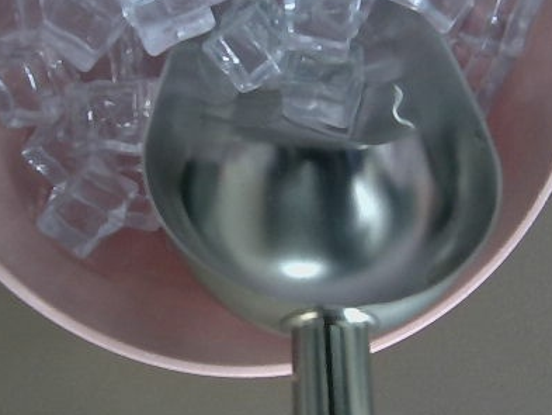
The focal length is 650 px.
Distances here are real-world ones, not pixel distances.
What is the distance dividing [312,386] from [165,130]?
0.237ft

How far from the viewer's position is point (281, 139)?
14.4cm

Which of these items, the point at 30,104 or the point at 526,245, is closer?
the point at 30,104

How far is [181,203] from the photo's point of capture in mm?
142

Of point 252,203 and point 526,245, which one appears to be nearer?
point 252,203

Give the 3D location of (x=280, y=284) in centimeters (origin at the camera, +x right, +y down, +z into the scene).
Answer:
(0.1, 1.5, 12.9)

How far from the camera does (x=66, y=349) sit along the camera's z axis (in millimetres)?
261

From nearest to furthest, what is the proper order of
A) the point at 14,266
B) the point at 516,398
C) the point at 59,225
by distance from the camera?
1. the point at 14,266
2. the point at 59,225
3. the point at 516,398

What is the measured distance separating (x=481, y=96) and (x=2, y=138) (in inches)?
6.34

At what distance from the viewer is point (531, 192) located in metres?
0.193

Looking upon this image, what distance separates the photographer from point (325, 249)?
0.131 m

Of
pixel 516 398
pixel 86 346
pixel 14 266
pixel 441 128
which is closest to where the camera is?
pixel 441 128

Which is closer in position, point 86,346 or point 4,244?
point 4,244

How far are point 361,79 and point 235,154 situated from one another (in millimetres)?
42

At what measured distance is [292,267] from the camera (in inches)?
5.11

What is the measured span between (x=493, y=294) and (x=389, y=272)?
179 mm

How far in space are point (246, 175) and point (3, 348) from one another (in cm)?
16.7

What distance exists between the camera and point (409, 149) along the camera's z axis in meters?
0.144

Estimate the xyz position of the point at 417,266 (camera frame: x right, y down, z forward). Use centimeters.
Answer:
(2.9, 1.2, 13.3)

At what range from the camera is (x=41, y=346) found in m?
0.259

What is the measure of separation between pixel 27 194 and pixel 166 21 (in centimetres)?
7.1

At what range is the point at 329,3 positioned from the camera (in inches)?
7.56

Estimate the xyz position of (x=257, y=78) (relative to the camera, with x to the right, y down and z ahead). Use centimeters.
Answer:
(-0.5, -3.4, 17.2)
